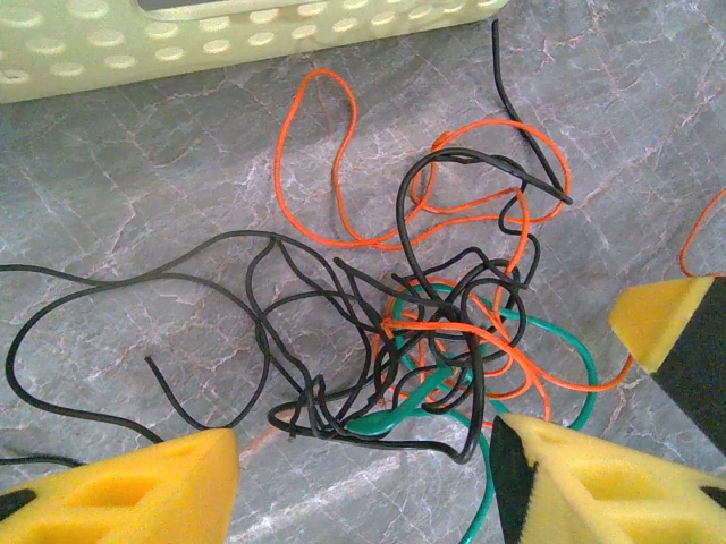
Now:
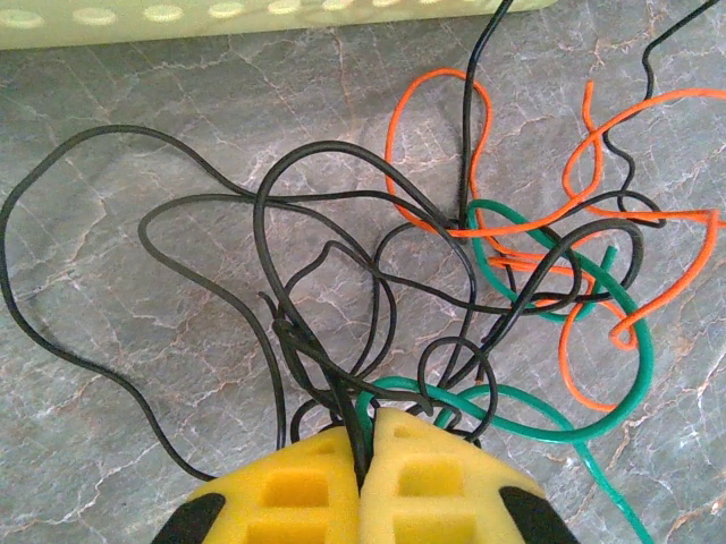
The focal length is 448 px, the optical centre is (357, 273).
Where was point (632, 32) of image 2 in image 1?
[577, 29]
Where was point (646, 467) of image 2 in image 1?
[646, 429]
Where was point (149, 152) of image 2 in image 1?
[167, 163]
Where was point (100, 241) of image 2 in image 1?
[132, 236]
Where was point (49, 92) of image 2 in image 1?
[90, 124]
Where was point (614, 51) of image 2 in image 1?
[562, 47]
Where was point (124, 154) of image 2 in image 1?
[147, 166]
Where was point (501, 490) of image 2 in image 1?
on the gripper
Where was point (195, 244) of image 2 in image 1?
[207, 234]
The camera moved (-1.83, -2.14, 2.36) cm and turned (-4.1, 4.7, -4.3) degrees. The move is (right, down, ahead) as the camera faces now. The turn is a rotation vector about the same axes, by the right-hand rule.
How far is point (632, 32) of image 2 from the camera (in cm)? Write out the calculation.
Same point in image 1: (577, 29)
Lens distortion: small
Corrected for the turn = (577, 29) rotated by (4.1, -4.7, 4.3) degrees = (560, 12)
Shift in x = 560 - 632 = -72 px
Pixels from centre = 560 - 357 = 203 px
Depth = (focal length × move right - pixels from centre × move ahead) / shift = (448 × (-1.83) - 203 × 2.36) / (-72) = (-819.84 - 479.08) / (-72) = -1298.92 / (-72) = 18.0 cm
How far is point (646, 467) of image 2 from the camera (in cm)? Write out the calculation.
Same point in image 1: (646, 429)
Lens distortion: small
Corrected for the turn = (646, 429) rotated by (4.1, -4.7, 4.3) degrees = (580, 406)
Shift in x = 580 - 646 = -66 px
Pixels from centre = 580 - 357 = 223 px
Depth = (focal length × move right - pixels from centre × move ahead) / shift = (448 × (-1.83) - 223 × 2.36) / (-66) = (-819.84 - 526.28) / (-66) = -1346.12 / (-66) = 20.4 cm
